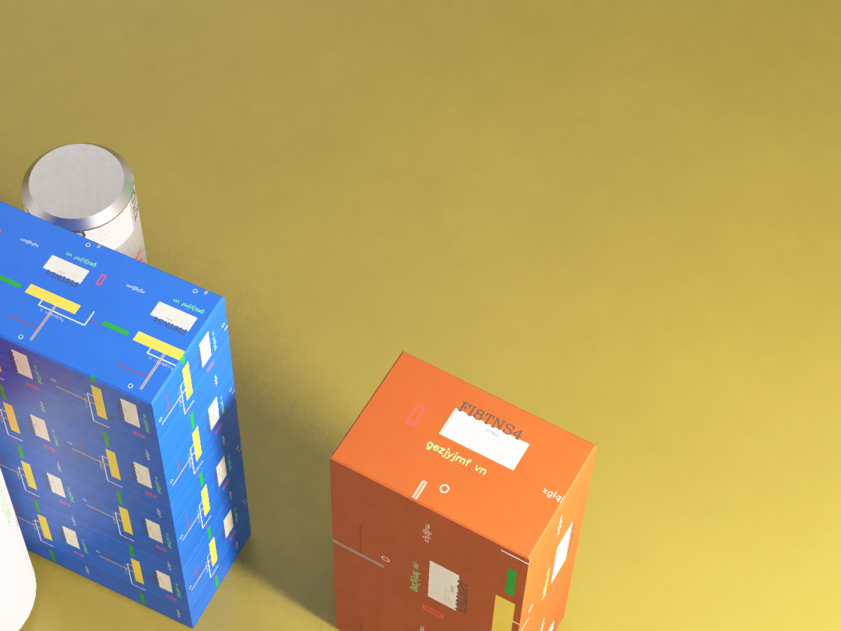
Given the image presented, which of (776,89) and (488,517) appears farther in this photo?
(776,89)

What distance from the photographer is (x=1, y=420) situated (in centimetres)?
84.1

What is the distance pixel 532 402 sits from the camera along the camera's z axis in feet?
3.307

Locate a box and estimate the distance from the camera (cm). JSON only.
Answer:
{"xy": [453, 510], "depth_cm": 78.3}

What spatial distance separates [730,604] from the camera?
3.105ft

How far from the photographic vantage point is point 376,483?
791mm

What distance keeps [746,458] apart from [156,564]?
31.0cm

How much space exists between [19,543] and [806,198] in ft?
1.571

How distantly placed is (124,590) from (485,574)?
21.7 centimetres

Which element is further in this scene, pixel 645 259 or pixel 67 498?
pixel 645 259

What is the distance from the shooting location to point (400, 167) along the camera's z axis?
109.3 cm

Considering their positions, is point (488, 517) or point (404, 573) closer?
point (488, 517)

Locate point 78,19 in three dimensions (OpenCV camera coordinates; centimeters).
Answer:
(-20.4, -17.6, 115.0)

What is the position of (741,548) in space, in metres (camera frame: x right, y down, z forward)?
(0.160, 0.116, 0.963)

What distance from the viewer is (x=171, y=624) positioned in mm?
934

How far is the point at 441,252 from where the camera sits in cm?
106.1

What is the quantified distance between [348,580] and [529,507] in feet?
0.432

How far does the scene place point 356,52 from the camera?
1.140m
